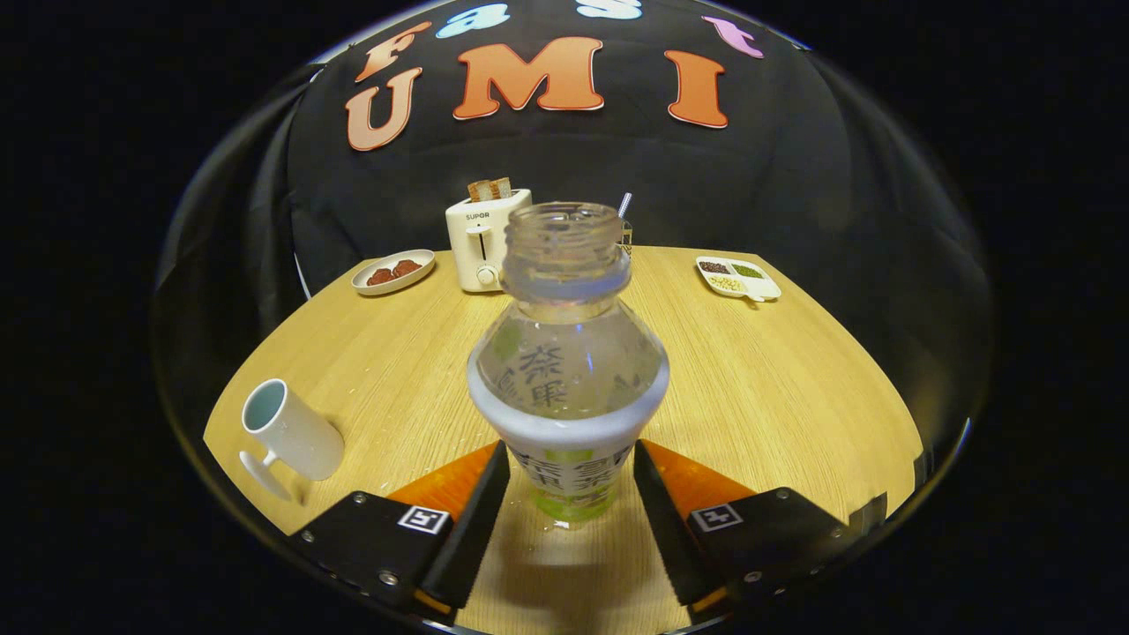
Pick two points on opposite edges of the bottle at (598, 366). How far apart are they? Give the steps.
Real size ~ 6.4 cm
Edges: (484, 334), (667, 386)
Size in the image = sqrt((667 - 484)**2 + (386 - 334)**2) = 190 px
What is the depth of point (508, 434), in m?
0.087
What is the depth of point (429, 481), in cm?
9.3
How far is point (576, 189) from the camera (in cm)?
58.3
